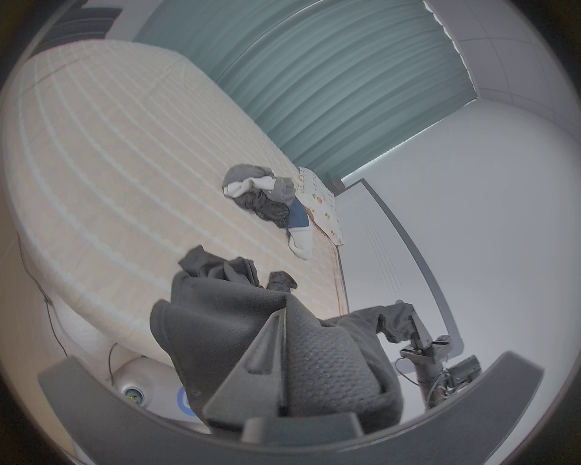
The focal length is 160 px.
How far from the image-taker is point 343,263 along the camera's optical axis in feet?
3.048

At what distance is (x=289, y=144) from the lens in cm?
154.9

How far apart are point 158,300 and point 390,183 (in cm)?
147.4

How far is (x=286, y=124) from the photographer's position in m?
1.413

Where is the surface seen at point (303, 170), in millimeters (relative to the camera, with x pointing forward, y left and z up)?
(1336, -116, 551)

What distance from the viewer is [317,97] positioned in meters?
1.214

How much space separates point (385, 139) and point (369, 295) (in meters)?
1.632

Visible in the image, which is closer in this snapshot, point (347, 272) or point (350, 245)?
point (347, 272)

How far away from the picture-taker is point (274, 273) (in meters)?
0.461

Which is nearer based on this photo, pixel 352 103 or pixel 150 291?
pixel 150 291

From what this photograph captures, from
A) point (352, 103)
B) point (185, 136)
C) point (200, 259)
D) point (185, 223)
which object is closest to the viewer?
point (200, 259)

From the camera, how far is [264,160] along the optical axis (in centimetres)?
85.5

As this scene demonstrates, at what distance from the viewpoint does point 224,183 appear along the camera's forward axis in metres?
0.461

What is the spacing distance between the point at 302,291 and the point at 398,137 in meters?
1.890

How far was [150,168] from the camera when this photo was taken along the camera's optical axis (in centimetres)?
28.3

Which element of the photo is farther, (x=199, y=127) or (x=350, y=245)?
(x=350, y=245)

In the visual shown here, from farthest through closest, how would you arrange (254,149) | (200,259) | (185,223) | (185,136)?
(254,149) > (185,136) > (185,223) > (200,259)

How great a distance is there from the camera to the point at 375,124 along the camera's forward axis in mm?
1309

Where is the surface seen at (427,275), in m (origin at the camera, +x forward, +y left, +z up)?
(0.543, -0.610, -0.192)

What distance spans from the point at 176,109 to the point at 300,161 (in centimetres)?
140.5

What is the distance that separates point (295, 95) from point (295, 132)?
371 millimetres

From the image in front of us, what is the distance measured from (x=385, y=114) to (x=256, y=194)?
170.8 cm

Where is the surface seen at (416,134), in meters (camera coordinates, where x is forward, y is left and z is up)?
(1.276, -1.411, 1.097)
